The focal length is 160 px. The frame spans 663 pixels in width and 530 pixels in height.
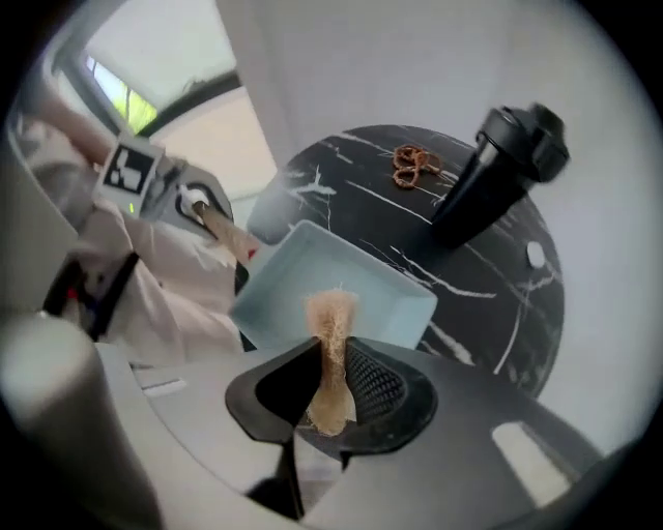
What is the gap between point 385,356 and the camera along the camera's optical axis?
7.3 centimetres

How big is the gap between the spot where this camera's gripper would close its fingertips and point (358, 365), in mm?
33

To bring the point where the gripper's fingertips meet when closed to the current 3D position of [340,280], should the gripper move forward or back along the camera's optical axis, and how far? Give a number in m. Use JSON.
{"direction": "forward", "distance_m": 0.102}

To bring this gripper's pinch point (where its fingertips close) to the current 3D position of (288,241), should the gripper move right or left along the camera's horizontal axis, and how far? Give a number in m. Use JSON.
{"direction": "left", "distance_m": 0.052}

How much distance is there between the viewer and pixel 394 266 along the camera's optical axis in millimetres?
214

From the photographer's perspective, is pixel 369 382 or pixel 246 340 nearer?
pixel 369 382

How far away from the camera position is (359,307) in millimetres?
194

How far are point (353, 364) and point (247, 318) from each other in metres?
0.160

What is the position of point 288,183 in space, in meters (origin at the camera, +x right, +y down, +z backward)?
(-0.089, -0.156, -0.289)

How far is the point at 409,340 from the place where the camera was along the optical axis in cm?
16.0

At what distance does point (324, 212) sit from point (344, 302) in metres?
0.185

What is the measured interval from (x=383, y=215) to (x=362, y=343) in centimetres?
20.9

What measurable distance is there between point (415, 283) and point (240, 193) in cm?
139.1

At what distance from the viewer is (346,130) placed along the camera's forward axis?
1.195ft

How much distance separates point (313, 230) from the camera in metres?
0.215

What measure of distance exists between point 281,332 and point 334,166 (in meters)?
0.322

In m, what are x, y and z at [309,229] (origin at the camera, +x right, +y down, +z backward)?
(-0.033, -0.045, -0.216)

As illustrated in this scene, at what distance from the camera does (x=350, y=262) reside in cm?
21.6

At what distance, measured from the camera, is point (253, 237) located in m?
0.197

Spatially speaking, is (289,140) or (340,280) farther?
(289,140)

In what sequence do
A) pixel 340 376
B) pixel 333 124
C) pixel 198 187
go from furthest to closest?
pixel 333 124 > pixel 198 187 > pixel 340 376

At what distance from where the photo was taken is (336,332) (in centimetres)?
10.1

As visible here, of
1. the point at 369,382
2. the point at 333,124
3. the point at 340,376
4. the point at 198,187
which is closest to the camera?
the point at 369,382

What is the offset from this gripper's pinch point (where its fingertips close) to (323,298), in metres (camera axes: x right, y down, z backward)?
(0.000, -0.026, -0.005)

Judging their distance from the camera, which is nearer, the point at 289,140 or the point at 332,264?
the point at 332,264

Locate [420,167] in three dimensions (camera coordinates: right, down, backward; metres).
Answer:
(0.181, -0.196, -0.272)

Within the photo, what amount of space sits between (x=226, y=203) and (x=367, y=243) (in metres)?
0.226
